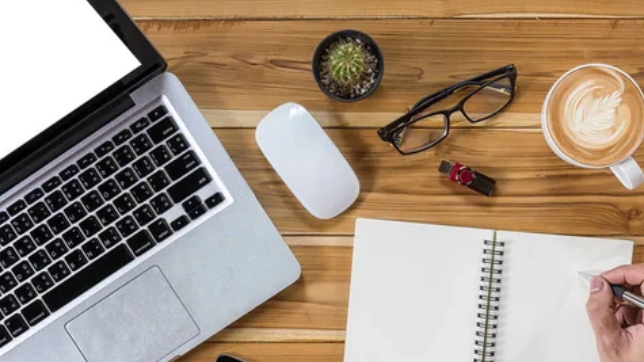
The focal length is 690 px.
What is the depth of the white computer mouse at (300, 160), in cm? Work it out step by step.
Endpoints: (270, 111), (345, 211)
Actual span ≈ 15.2 cm
Span in the image = √((345 − 270)² + (211 − 111)²) = 125 px
Distance from the camera = focal length × actual span / span in the image = 690 × 15.2 / 125 = 83.9 cm
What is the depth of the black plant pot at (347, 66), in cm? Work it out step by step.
Endpoints: (347, 29), (347, 102)
Actual span ≈ 8.9 cm
Span in the image = 102 − 29 = 73 px
Distance from the camera = focal length × actual span / span in the image = 690 × 8.9 / 73 = 84.1 cm
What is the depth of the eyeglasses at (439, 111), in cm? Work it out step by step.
Endpoints: (382, 141), (518, 74)
Actual span ≈ 19.3 cm
Span in the image = √((518 − 382)² + (141 − 74)²) = 152 px
Distance from the camera = focal length × actual span / span in the image = 690 × 19.3 / 152 = 87.6 cm
